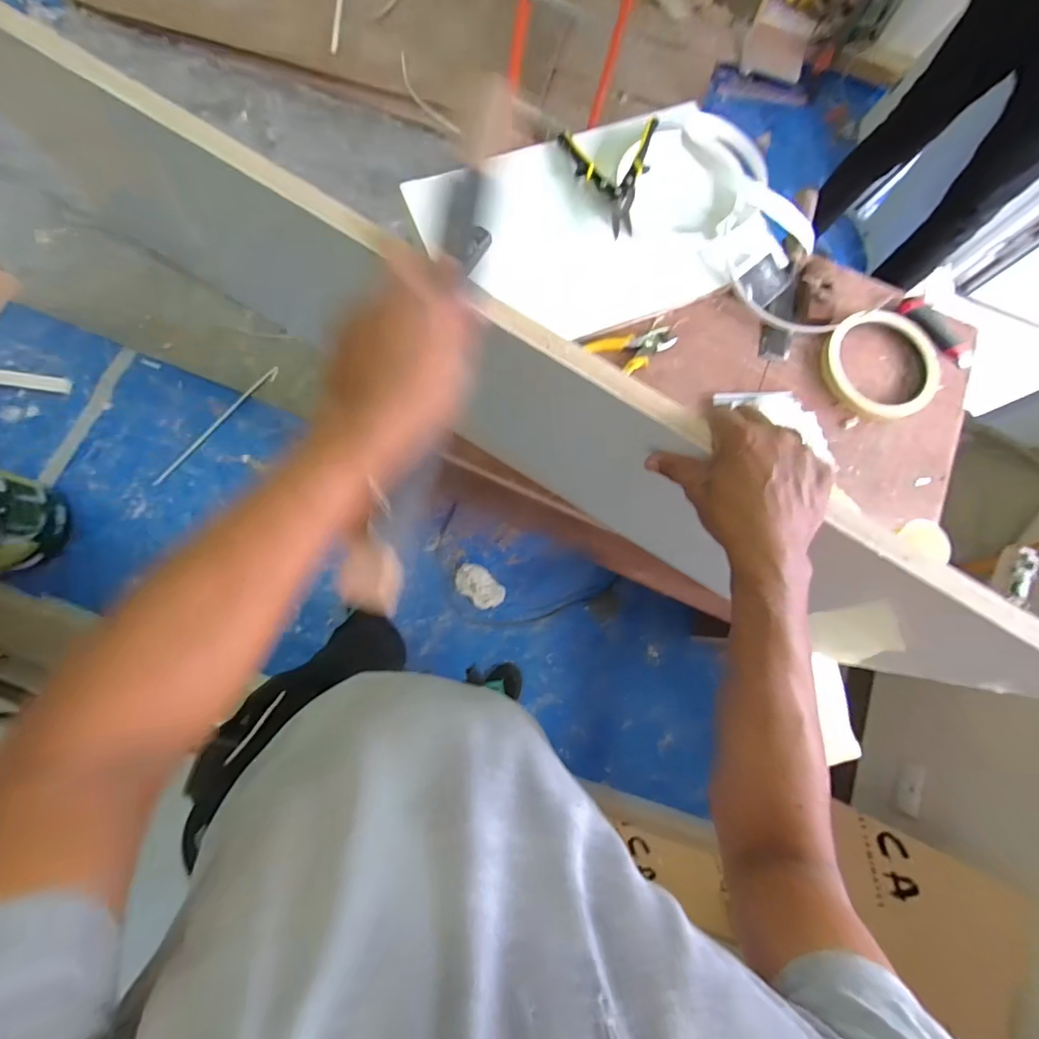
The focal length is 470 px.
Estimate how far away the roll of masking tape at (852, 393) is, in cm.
78.4
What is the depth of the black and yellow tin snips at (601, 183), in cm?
79.0
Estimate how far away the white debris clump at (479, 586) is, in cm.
144.3
